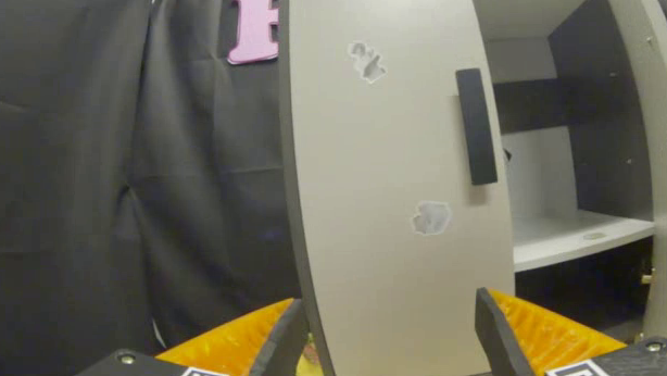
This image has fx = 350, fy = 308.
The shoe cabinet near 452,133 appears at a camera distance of 40.1 cm.
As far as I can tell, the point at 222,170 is 103.2 cm from the camera.
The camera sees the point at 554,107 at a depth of 63.0 cm.
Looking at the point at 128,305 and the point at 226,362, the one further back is the point at 128,305.
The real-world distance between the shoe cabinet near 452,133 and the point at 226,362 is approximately 37.8 cm.
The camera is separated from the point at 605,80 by 43.2 cm.
